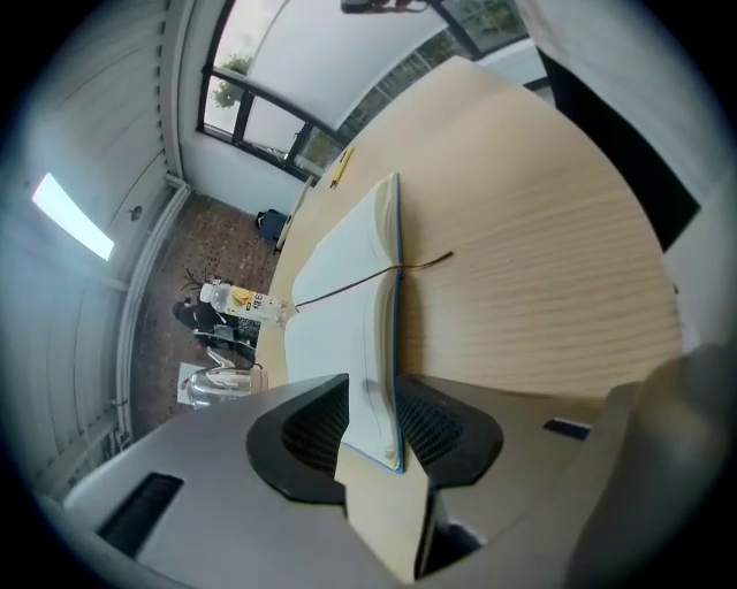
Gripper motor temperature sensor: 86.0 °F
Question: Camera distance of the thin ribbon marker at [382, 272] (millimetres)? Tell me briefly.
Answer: The camera is 143mm from the thin ribbon marker at [382, 272].

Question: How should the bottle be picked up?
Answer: Grip it gently around the sides so the soft plastic isn't crushed.

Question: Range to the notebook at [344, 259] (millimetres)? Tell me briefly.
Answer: Looks like 173mm.

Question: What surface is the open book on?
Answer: It lies on a light wooden tabletop.

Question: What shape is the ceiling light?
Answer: It is a long rectangle that looks slightly curved through the lens.

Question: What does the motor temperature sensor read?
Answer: The gripper motor temperature sensor reads 86.0 °F.

